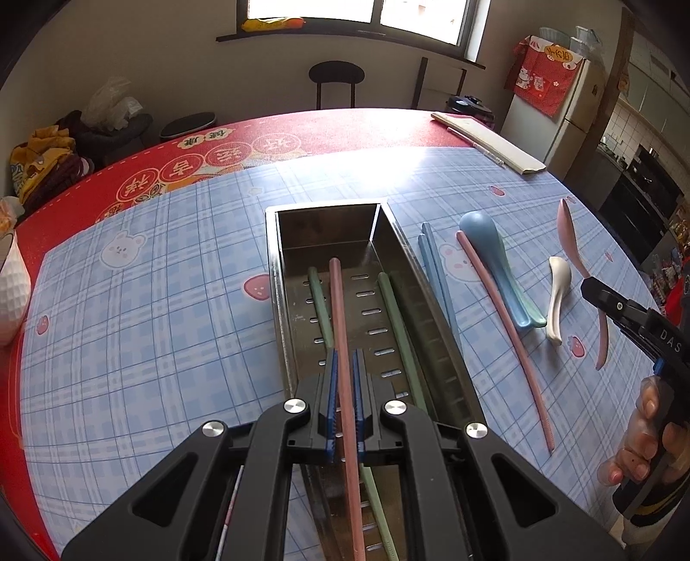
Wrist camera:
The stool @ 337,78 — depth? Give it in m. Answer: 0.901
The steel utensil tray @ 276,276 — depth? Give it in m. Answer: 0.154
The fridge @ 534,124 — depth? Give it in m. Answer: 1.167
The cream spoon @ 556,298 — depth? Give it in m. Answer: 0.211
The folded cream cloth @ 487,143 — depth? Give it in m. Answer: 0.432
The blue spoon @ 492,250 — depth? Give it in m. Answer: 0.227
